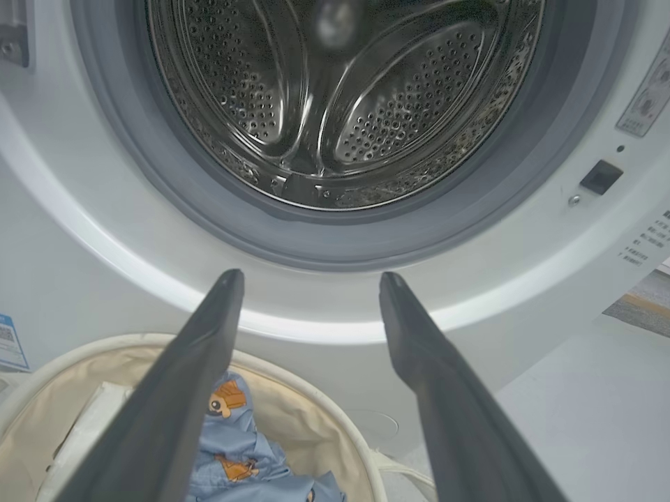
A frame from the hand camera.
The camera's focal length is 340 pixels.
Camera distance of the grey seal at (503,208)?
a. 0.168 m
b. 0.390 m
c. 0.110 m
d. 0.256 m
d

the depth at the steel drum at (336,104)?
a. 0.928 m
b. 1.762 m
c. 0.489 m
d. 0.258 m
c

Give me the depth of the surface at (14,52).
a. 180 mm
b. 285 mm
a

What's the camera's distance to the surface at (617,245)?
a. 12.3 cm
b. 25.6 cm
b

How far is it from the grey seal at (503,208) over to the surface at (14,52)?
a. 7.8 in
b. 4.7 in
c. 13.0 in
c

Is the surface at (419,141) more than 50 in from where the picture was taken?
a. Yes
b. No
b

